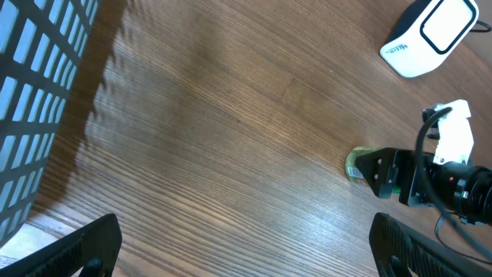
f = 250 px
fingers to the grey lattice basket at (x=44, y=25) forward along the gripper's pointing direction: 11.2 cm
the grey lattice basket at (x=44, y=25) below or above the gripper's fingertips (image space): Above
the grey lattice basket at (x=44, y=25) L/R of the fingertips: Left
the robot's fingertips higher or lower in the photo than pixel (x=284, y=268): Higher
